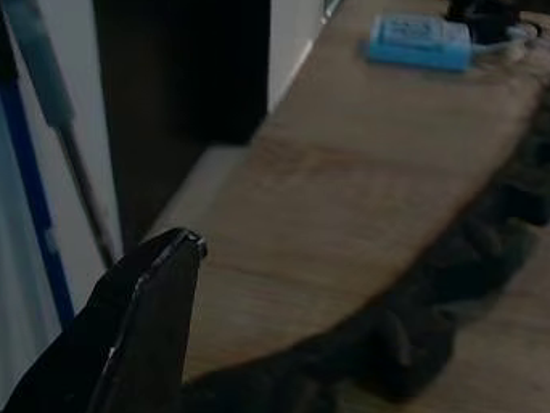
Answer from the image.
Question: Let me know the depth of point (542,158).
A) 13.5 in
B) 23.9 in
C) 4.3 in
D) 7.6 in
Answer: A) 13.5 in

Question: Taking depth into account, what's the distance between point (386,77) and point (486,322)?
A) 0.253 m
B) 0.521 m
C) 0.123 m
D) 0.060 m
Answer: A) 0.253 m

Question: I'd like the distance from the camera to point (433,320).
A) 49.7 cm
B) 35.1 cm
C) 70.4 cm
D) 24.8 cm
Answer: D) 24.8 cm

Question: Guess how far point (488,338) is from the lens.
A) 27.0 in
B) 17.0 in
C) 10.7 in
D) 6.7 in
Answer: C) 10.7 in

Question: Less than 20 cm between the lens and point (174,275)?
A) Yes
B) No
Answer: A) Yes

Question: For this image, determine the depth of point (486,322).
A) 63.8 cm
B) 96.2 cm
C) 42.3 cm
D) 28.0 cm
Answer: D) 28.0 cm

